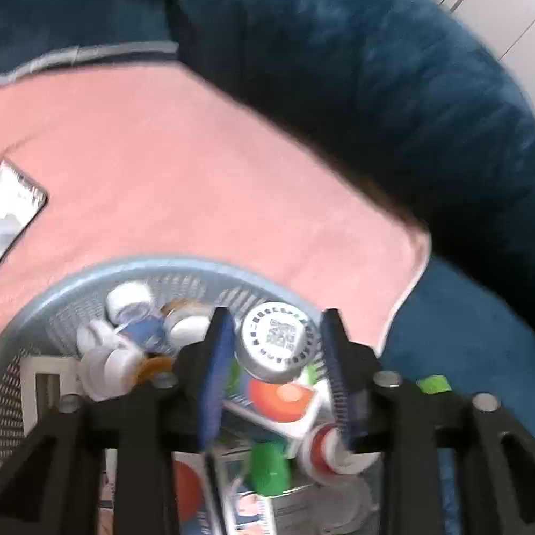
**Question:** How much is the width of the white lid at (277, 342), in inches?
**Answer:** It measures about 1.1in.

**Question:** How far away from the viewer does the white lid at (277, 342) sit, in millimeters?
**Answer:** It's about 117mm away.

